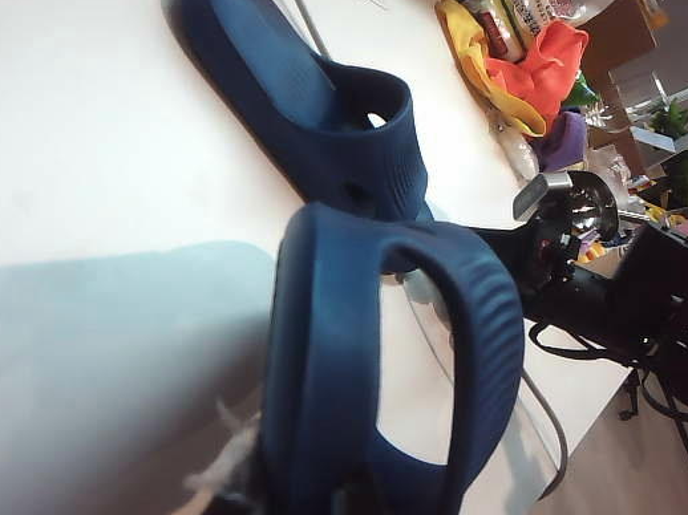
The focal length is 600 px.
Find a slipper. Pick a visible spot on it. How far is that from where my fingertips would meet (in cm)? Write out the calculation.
Where the fingertips would meet: at (304, 460), depth ≈ 9.5 cm
Slipper: at (306, 105), depth ≈ 43.4 cm
Forward = object depth - fingertip depth = 43.4 - 9.5 = 33.9 cm
Right of the fingertips ≈ -3.2 cm
Down from the fingertips ≈ -12.0 cm
Straight-line distance = sqrt(forward^2 + right^2 + down^2) = sqrt(33.9^2 + (-3.2)^2 + (-12.0)^2) = 36.1 cm
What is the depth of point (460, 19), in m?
0.838
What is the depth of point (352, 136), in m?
0.407
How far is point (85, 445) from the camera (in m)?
0.248
